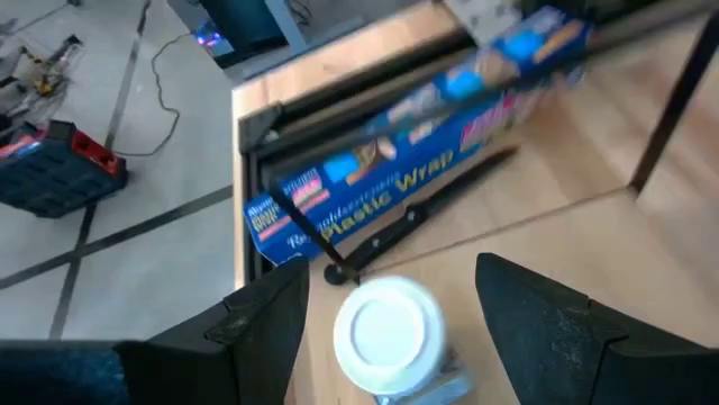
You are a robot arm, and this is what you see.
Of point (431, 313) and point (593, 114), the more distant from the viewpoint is point (593, 114).
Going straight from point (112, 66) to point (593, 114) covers 345.0 cm.
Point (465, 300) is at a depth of 24.3 cm.
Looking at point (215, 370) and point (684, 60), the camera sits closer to point (215, 370).
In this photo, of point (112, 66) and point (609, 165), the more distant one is point (112, 66).
